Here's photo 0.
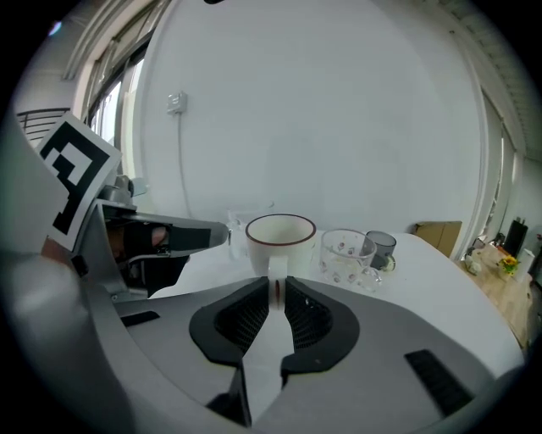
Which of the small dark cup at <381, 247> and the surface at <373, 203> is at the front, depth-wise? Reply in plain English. the small dark cup at <381, 247>
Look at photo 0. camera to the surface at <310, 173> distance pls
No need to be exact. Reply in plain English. Estimated at 42 cm.
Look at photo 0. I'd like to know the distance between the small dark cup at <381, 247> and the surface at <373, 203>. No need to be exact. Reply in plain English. Close to 35 cm.
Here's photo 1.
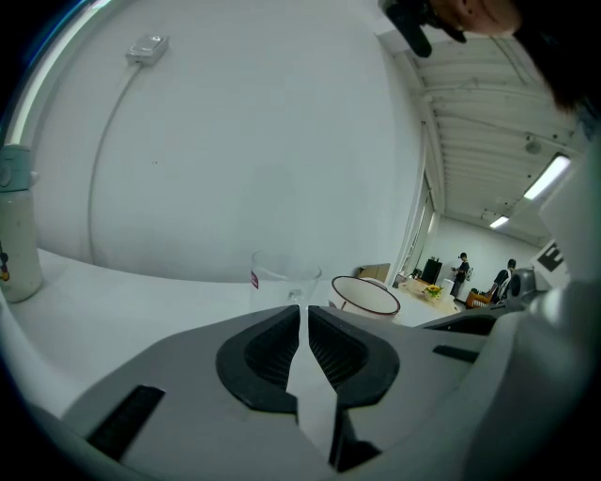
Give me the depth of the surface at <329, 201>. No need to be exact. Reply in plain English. Depth: 52 cm.
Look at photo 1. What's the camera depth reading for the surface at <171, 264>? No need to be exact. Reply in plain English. It's about 27 cm away.
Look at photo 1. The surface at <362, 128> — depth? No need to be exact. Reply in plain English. The depth is 52 cm.
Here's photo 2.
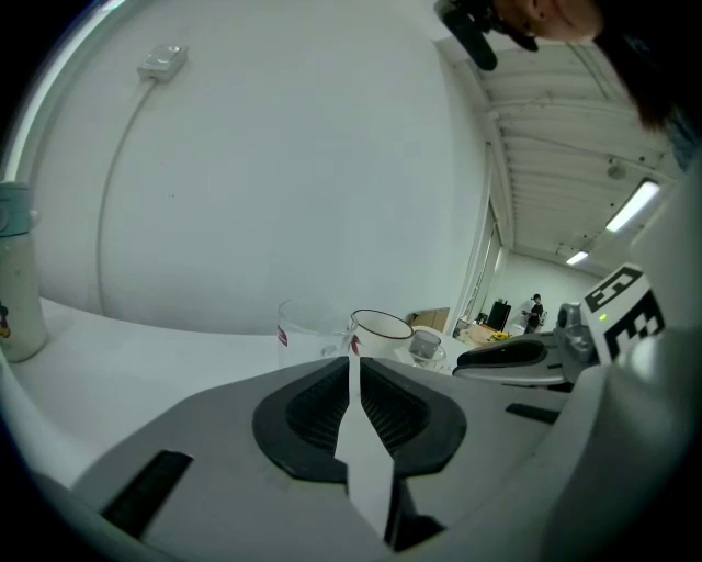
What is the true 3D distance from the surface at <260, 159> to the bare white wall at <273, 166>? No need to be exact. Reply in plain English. Around 3 cm.
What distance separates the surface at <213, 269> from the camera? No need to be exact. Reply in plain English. Depth: 28 cm.
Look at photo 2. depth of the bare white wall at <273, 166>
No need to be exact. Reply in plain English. 29 cm from the camera.
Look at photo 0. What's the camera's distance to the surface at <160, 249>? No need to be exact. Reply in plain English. 8 cm from the camera.
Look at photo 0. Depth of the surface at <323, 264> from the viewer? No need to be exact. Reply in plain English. Depth: 18 cm.
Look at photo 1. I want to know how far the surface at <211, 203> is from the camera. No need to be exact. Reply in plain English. About 30 cm.
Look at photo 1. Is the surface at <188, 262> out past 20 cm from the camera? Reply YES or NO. YES.
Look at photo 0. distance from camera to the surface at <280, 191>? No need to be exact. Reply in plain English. Maybe 45 cm.
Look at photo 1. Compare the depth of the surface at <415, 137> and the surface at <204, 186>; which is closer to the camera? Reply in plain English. The surface at <204, 186> is nearer.
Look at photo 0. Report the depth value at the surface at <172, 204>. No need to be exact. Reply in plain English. Close to 53 cm.
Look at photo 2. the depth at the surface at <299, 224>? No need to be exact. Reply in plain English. 37 cm.
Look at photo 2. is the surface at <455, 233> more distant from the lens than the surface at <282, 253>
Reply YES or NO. YES.
